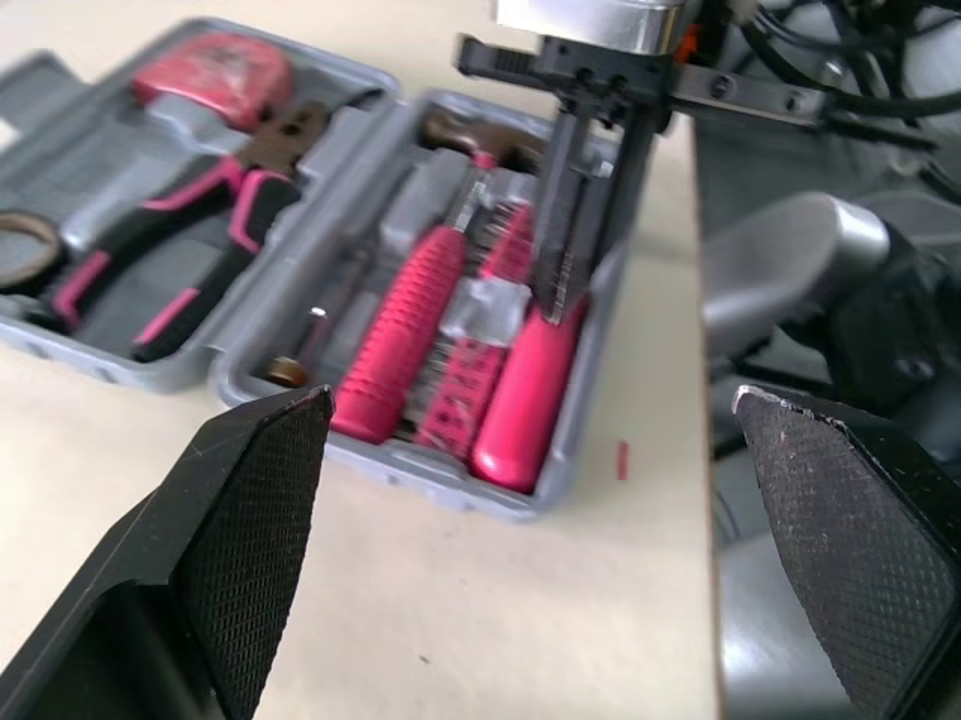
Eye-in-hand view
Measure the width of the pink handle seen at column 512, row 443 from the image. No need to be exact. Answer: 2cm
